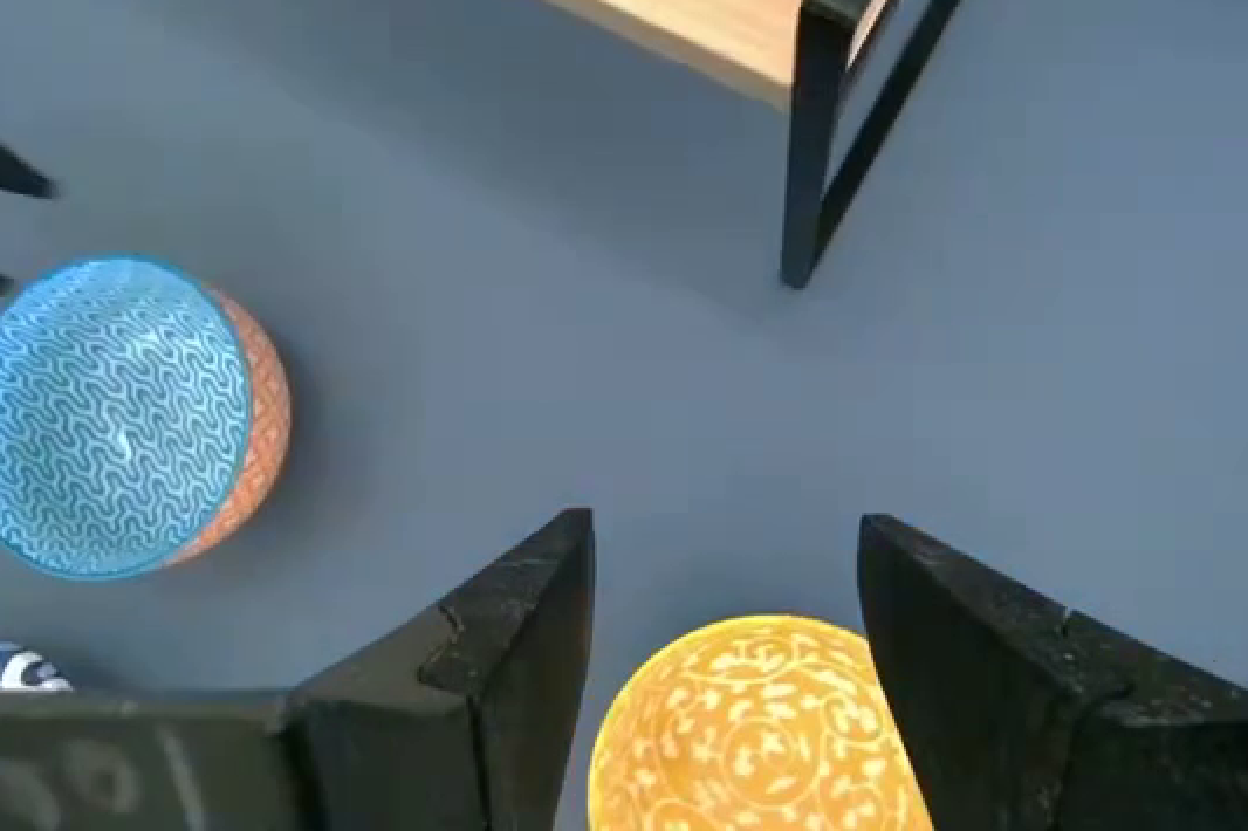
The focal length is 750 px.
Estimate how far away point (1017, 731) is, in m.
0.065
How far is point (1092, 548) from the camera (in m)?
0.287
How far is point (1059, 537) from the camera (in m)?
0.289
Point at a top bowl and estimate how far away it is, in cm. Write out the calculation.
Location: (122, 406)
Endpoints: (38, 568), (198, 285)
Size in pixels = √((198 - 38)² + (568 - 285)²) = 325 px
True size ≈ 12.0 cm
Depth = focal length × true size / size in pixels = 750 × 12.0 / 325 = 27.7 cm
